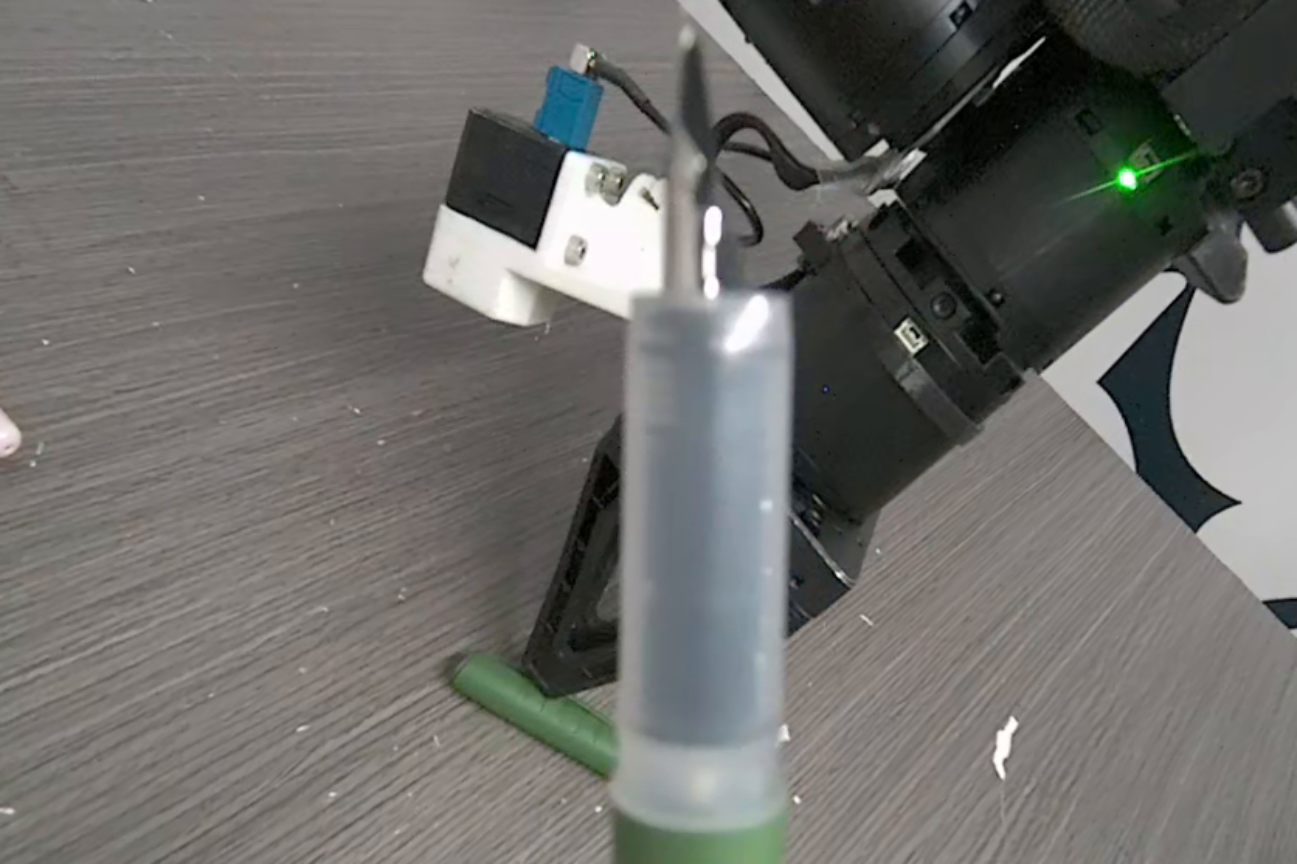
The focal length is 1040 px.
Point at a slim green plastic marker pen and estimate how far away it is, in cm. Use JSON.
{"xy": [726, 534], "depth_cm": 5.8}
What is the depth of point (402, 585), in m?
0.326
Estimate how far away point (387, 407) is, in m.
0.367
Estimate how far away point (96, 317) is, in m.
0.329
